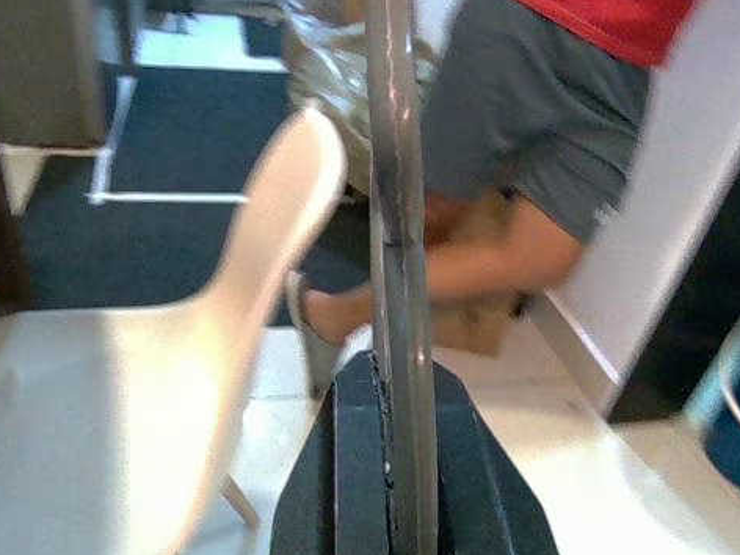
The camera sees pixel <317, 320> at a depth of forty-seven inches.
Measured in 3D, the distance from pixel <304, 513> to pixel <634, 22> is thirty-seven inches.
Relative to the camera, pixel <135, 477> sits at a depth of twenty-four inches.
The distance from the camera to pixel <304, 513> is three inches.
